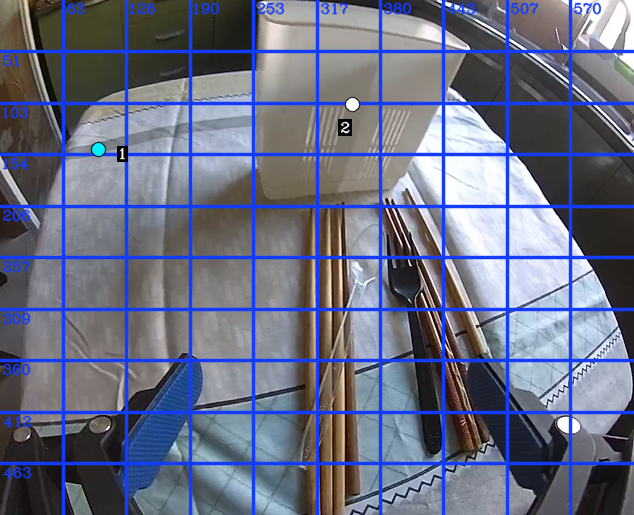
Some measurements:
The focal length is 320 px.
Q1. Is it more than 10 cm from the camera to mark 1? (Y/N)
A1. Y.

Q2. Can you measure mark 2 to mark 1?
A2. 28.7 cm.

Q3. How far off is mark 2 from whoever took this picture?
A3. 20.6 cm.

